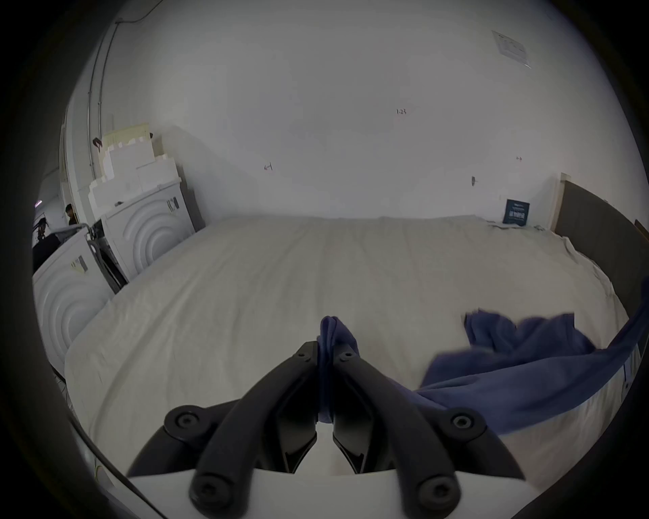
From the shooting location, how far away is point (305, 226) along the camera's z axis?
769 millimetres

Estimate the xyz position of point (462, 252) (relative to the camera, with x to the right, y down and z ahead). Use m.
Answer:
(0.416, -0.023, 0.486)

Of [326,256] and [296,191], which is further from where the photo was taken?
[296,191]

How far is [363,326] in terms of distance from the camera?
1.076 feet

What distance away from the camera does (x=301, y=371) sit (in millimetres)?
77

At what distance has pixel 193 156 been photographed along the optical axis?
35.86 inches

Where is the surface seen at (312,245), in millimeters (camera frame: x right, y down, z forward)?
(-40, -49, 621)

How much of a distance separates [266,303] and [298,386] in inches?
14.14

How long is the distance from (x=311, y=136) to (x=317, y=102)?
16.4cm

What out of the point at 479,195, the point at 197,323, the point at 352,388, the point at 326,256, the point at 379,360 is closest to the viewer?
the point at 352,388

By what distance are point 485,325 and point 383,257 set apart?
1.027 ft

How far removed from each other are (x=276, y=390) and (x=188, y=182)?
1.453m

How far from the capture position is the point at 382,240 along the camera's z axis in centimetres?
60.2

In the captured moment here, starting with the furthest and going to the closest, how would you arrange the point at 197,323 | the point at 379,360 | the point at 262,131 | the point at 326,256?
the point at 262,131
the point at 326,256
the point at 197,323
the point at 379,360

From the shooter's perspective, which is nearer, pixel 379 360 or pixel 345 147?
pixel 379 360

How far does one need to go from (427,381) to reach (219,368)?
0.338m

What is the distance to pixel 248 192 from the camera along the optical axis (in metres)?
0.968

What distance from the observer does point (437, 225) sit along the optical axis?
66.1 centimetres

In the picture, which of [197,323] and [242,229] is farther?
[242,229]

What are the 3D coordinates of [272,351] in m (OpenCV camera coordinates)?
(-0.090, 0.158, 0.300)

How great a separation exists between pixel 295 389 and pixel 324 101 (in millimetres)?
926

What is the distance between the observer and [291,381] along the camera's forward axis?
69mm

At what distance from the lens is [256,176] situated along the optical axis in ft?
2.969
